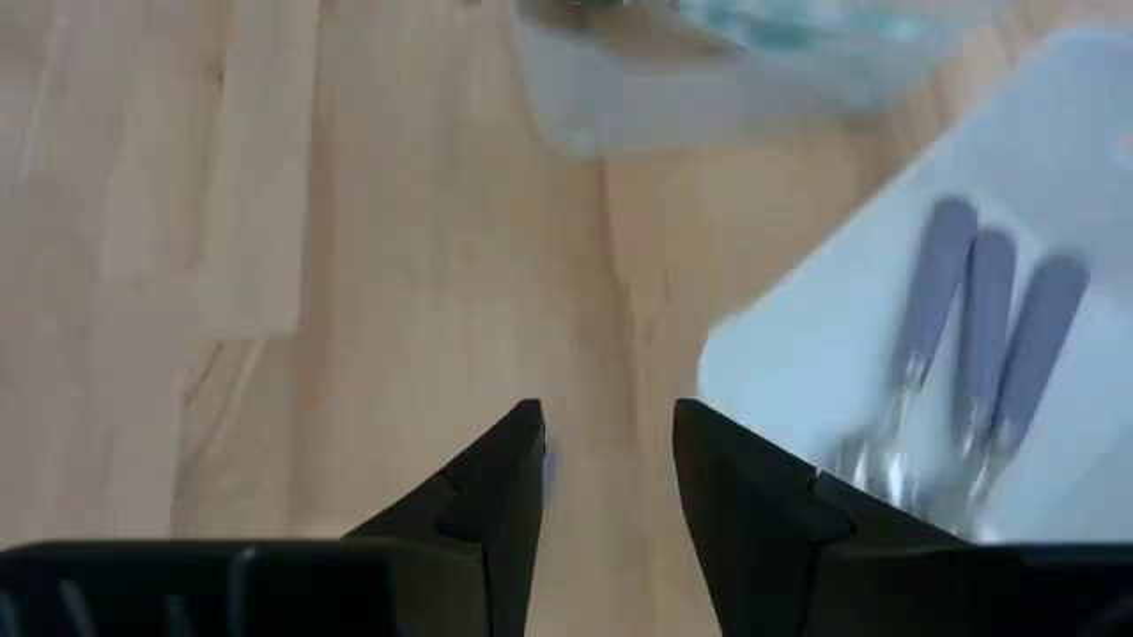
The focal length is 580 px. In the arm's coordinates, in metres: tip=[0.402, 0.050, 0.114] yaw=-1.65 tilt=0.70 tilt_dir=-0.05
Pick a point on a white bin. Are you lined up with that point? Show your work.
White bin: pixel (1036, 158)
Where the gripper would land, going straight down: (600, 474)
Gap right in the picture ≈ 0.186 m
Gap up in the picture ≈ 0.126 m
Picture right, in the arm's axes = (cos(yaw), sin(yaw)) = (cos(-1.65), sin(-1.65)) = (-0.079, -0.997)
Picture up, in the arm's axes = (-sin(yaw), cos(yaw)) = (0.997, -0.079)
Move = gap right * picture right + gap up * picture up = 0.186 * (-0.079, -0.997) + 0.126 * (0.997, -0.079) = (0.111, -0.195) m
Target = tip + move = (0.402, 0.050) + (0.111, -0.195) = (0.513, -0.145) m
Distance to move = sqrt(0.111^2 + (-0.195)^2) = 0.224 m
Lined up (within 0.02 m)? 0.224 >= 0.02, so no
